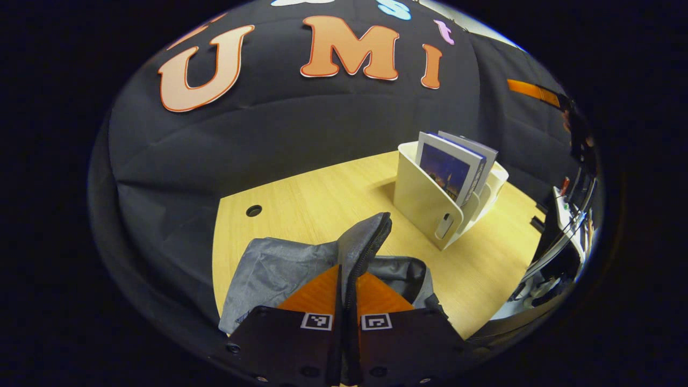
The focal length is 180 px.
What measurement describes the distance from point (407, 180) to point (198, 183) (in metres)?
0.720

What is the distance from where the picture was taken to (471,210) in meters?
0.340

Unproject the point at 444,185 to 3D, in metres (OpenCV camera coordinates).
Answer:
(0.238, -0.037, 0.353)

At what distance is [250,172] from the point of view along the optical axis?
588 mm

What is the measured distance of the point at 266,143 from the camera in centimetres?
53.8

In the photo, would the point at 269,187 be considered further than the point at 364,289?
Yes

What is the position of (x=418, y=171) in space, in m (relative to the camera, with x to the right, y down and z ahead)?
(0.175, -0.073, 0.368)

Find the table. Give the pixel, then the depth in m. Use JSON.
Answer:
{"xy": [322, 198], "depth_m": 0.567}

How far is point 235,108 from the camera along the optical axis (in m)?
0.390

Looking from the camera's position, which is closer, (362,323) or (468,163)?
(362,323)

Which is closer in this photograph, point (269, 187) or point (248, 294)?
point (248, 294)

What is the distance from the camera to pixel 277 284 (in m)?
0.295

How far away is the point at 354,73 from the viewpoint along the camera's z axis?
17.76 inches

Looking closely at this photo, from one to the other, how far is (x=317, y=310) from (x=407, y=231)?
1.341 ft

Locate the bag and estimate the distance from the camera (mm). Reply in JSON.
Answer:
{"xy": [279, 274], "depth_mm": 313}

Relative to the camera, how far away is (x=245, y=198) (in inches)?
23.55

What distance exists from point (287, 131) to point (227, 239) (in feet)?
1.495

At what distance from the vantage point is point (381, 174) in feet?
2.189

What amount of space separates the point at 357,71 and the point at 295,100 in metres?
0.250
